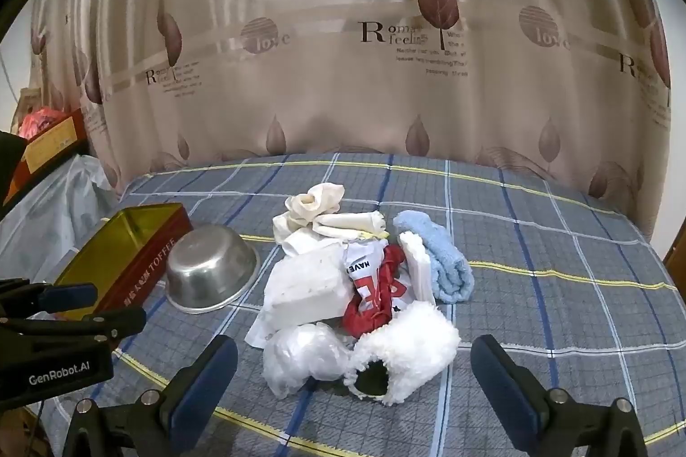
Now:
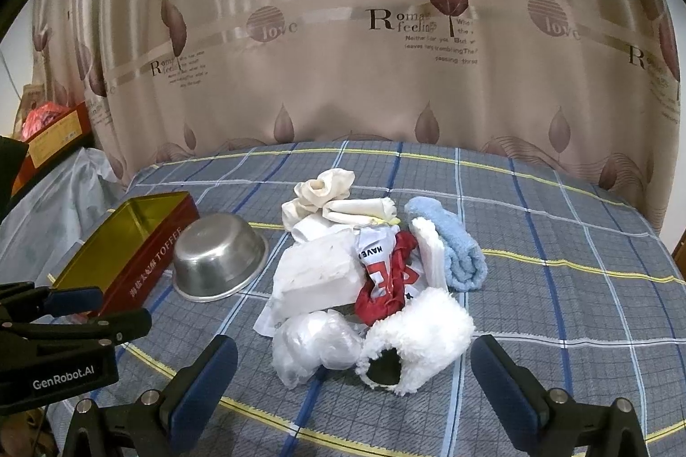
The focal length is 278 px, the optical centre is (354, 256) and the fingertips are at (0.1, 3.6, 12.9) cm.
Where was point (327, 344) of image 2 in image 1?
[316, 356]
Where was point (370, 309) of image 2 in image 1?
[358, 322]
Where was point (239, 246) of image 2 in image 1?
[231, 259]
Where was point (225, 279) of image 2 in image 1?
[217, 291]
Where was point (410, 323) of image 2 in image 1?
[396, 336]
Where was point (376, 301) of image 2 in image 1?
[363, 314]
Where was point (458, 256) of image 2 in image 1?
[444, 269]
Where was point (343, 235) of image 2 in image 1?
[332, 249]
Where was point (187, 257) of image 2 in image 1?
[180, 269]
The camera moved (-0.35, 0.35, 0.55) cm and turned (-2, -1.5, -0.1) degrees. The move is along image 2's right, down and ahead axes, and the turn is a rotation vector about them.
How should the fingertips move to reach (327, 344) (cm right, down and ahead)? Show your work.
Same point in image 1: (316, 356)
Lens distortion: small
Corrected for the turn = (316, 356) rotated by (2, 1.5, 0.1) degrees = (324, 345)
Parallax in x = 324 - 327 = -3 px, too small to triangulate
Depth by eye: about 17.3 cm
Right of the camera: about -1.8 cm
Down from the camera: about 5.7 cm
From the fingertips = (right, down, depth) - fingertips = (-1.8, 5.7, 17.3) - (0.1, 3.6, 12.9) = (-1.9, 2.1, 4.4) cm
Would the fingertips close on that exact spot? no
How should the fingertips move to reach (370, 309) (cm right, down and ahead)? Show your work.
Same point in image 1: (358, 322)
Lens distortion: small
Corrected for the turn = (358, 322) rotated by (2, 1.5, 0.1) degrees = (365, 312)
Parallax in x = 365 - 370 = -5 px, too small to triangulate
Depth by eye: about 18.4 cm
Right of the camera = (x - centre x) * depth / focal length = (370 - 354) * 18.4 / 278 = 1.1 cm
Down from the camera = (y - centre y) * depth / focal length = (309 - 256) * 18.4 / 278 = 3.5 cm
From the fingertips = (right, down, depth) - fingertips = (1.1, 3.5, 18.4) - (0.1, 3.6, 12.9) = (1.0, -0.1, 5.5) cm
Would the fingertips close on that exact spot? no
